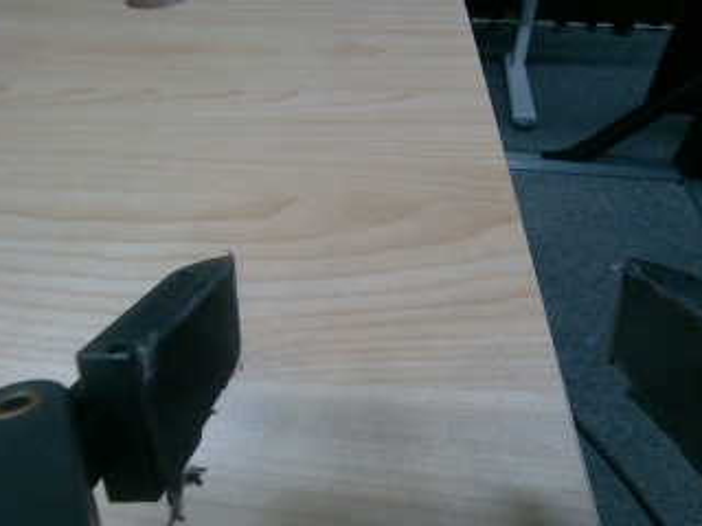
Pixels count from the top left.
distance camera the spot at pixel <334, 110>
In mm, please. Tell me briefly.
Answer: Looking through the camera, the spot at pixel <334, 110> is about 257 mm away.
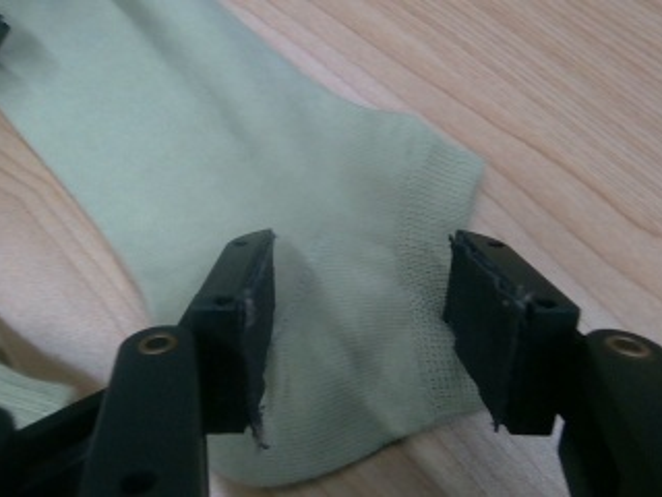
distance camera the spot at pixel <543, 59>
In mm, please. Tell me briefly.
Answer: Looking through the camera, the spot at pixel <543, 59> is about 143 mm away.
